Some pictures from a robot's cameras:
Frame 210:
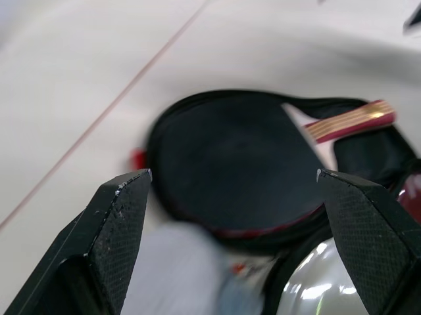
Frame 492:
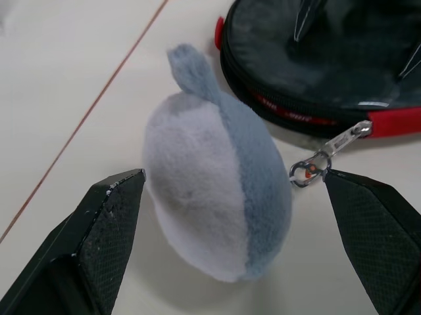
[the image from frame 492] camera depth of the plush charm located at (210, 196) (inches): 3.6
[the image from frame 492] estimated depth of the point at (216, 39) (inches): 8.3
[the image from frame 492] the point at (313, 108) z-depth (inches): 6.4
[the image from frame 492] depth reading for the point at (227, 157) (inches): 3.5
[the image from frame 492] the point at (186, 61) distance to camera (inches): 3.9
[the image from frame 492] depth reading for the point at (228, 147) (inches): 3.5
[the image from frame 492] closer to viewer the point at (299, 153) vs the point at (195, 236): point at (195, 236)
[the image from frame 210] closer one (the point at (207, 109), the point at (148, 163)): point at (148, 163)
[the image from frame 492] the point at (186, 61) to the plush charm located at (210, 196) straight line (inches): 2.0
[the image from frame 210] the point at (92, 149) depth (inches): 9.8
